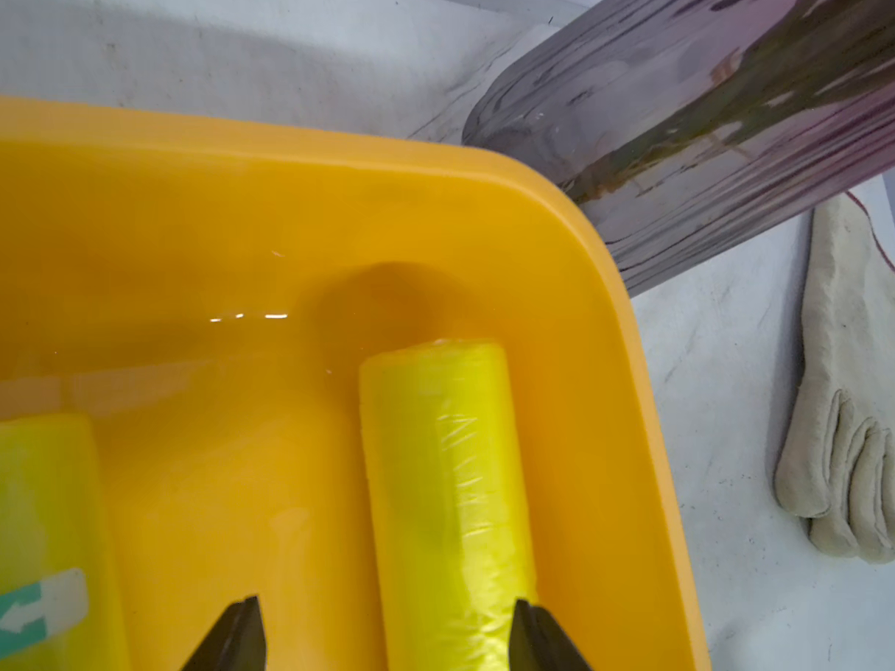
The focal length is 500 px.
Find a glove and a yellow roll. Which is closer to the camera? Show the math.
Glove: pixel (847, 454), depth: about 31.5 cm
Yellow roll: pixel (434, 392), depth: about 14.0 cm
Depths: 14.0 < 31.5
Answer: yellow roll
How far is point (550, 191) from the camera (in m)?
0.138
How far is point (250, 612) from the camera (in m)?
0.092
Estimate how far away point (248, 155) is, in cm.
9.8
